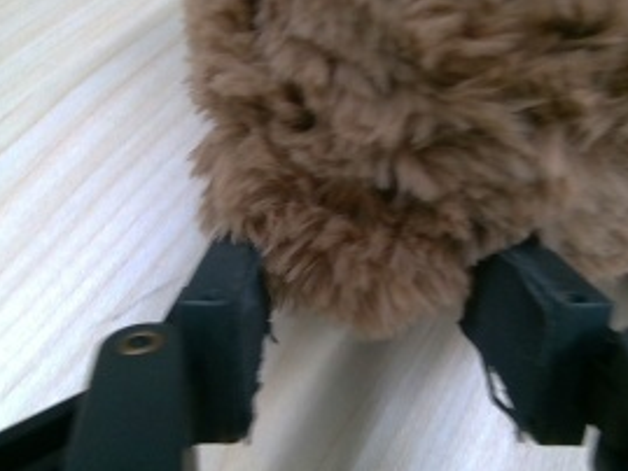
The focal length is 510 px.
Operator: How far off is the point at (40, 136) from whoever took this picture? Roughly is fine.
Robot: approx. 169 millimetres
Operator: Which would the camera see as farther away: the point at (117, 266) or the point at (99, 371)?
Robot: the point at (117, 266)
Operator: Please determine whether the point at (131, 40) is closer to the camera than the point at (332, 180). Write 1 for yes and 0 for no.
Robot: 0
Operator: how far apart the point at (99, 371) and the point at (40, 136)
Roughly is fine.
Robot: approx. 132 millimetres
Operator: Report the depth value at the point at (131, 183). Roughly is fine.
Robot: approx. 164 millimetres
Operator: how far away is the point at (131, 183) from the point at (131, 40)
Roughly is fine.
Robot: approx. 66 millimetres
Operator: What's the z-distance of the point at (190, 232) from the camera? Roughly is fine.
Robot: approx. 157 millimetres
